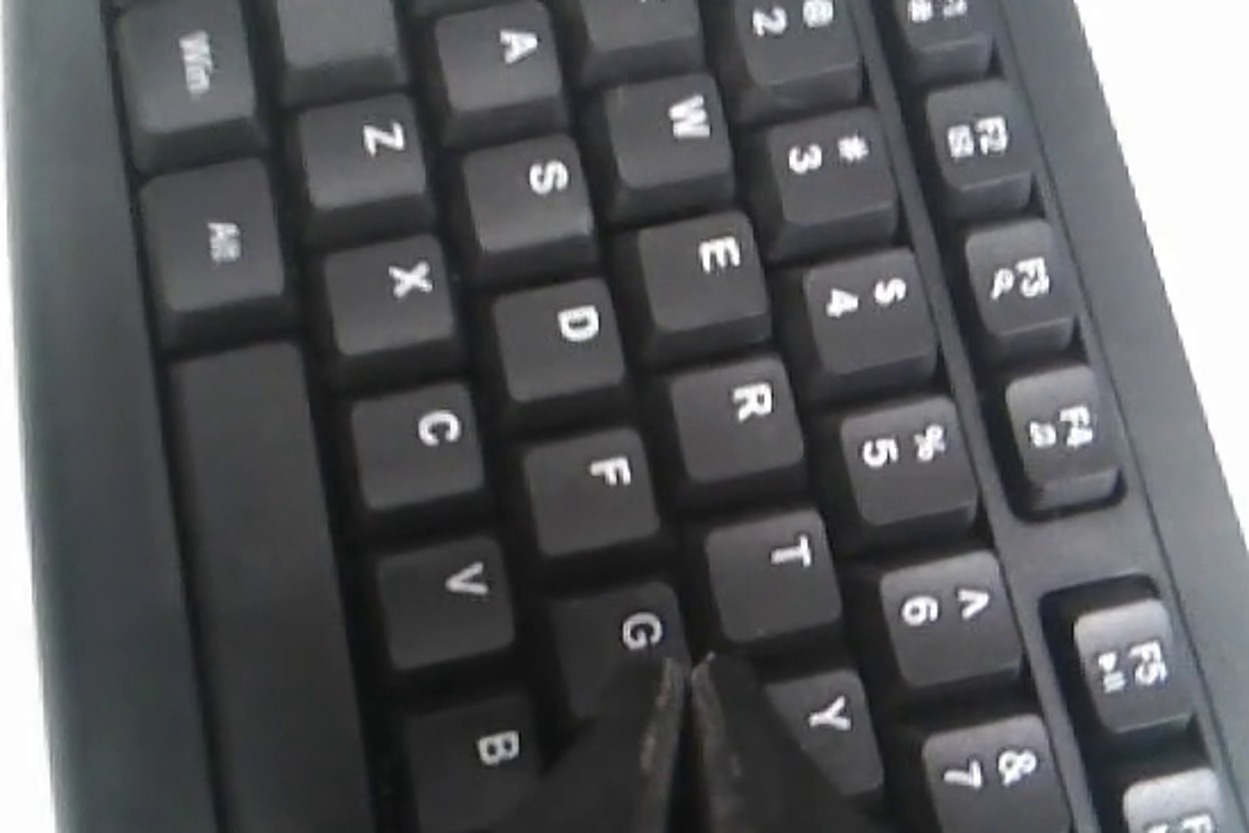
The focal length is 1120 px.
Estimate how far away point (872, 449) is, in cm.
13.3
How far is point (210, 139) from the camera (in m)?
0.140
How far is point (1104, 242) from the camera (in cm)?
14.1
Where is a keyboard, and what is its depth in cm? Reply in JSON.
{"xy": [499, 342], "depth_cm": 13.5}
